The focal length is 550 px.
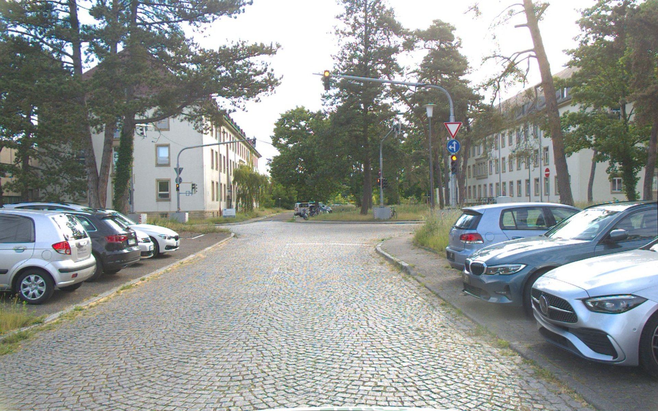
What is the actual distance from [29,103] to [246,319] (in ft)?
89.0

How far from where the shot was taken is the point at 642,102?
37.0ft

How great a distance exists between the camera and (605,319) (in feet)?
16.2

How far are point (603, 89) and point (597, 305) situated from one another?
117ft

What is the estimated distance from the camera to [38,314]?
305 inches

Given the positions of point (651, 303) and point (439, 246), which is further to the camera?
point (439, 246)

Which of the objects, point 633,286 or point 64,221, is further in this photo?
point 64,221

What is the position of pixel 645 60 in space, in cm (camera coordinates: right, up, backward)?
(653, 285, -1163)

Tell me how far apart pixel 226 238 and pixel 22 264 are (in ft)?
59.0

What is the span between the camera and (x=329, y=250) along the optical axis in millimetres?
19035

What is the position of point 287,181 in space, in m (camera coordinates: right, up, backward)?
(-5.53, 2.34, -65.62)

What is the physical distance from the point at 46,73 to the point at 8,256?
22.7 meters

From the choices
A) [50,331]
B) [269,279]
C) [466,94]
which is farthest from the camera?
[466,94]

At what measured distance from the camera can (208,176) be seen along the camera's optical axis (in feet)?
198

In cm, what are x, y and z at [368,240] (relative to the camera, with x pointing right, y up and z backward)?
(153, -159, -2436)

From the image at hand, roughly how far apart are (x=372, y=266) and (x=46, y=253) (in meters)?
7.63

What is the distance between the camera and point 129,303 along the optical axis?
9268 millimetres

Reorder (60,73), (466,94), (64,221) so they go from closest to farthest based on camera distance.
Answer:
(64,221) → (60,73) → (466,94)

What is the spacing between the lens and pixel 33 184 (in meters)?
48.1

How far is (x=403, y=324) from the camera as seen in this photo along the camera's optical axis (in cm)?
712

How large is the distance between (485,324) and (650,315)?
8.77ft

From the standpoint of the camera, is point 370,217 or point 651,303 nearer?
point 651,303

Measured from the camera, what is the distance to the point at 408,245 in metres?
19.7
